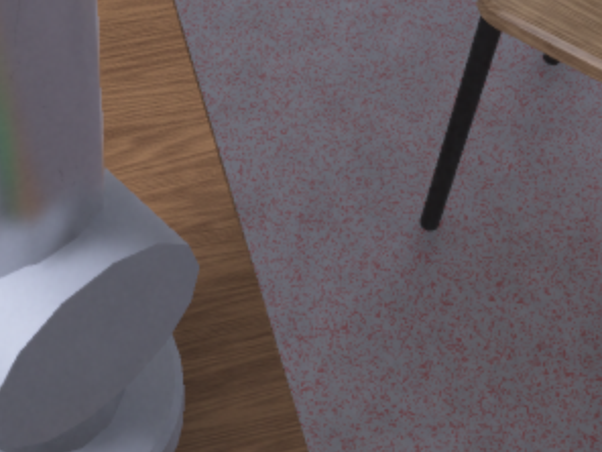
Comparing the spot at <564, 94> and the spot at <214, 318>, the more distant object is the spot at <564, 94>.
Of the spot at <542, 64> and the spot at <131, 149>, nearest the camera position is the spot at <131, 149>.
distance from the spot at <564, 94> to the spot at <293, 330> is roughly 0.60 m
